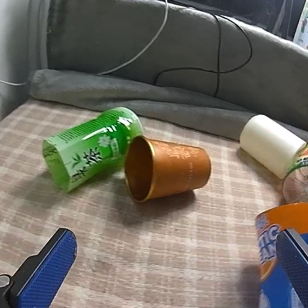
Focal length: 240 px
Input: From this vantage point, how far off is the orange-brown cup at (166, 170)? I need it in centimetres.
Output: 23.0
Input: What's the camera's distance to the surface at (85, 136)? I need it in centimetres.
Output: 24.3
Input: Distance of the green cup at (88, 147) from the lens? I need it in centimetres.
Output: 24.0
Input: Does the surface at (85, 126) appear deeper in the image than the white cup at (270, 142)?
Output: no
